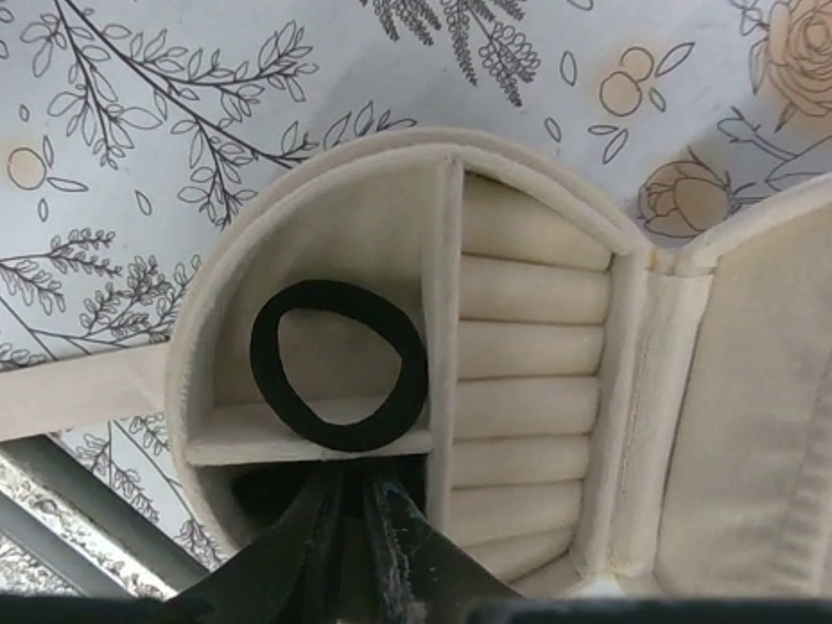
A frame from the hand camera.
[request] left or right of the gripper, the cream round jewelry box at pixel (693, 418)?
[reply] Right.
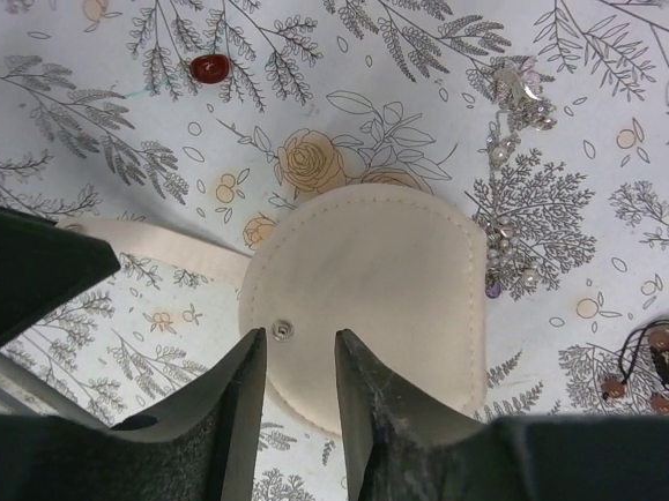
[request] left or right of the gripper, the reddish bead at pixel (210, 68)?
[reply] Left.
